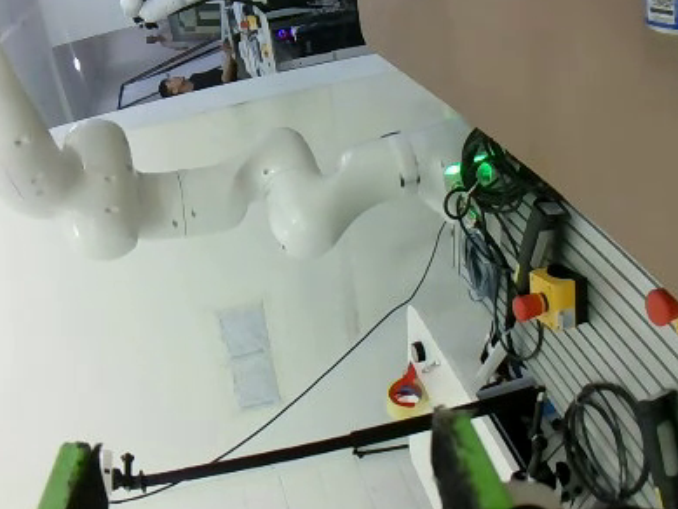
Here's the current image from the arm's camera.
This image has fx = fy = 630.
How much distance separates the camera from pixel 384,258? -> 2.52m
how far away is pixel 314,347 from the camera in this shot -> 2.67m
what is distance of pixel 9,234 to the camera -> 2.04m
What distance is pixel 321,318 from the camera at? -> 2.60m
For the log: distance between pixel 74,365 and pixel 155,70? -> 5.68m
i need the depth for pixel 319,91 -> 2.05m
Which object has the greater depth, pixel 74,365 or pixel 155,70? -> pixel 155,70
